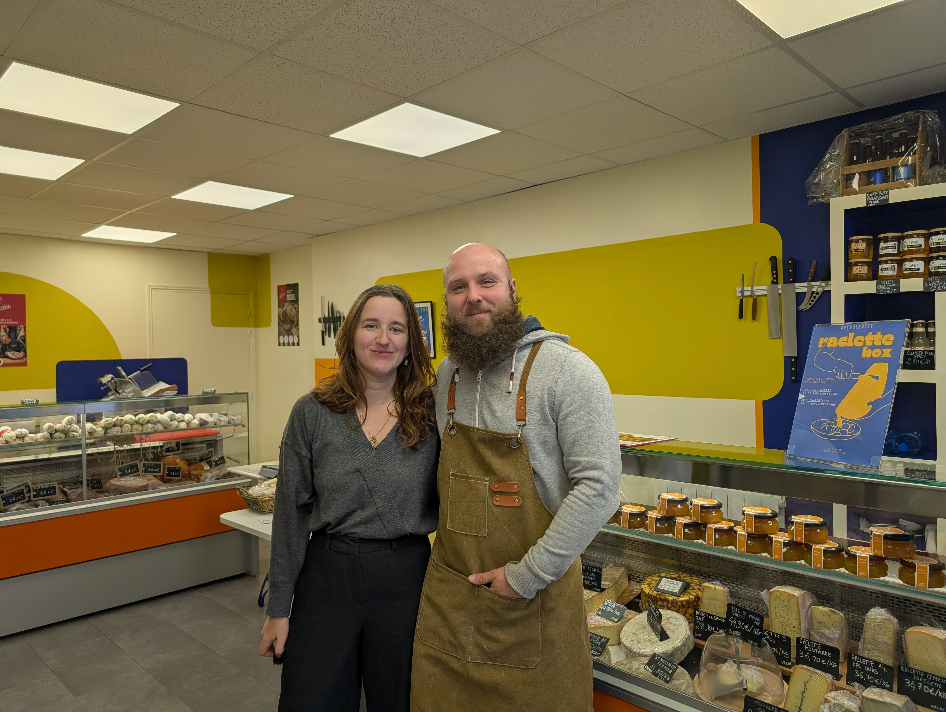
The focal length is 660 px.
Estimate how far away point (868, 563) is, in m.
1.309
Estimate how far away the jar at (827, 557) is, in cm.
139.0
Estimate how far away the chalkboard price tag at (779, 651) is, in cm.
177.3
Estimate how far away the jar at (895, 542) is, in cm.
131.9
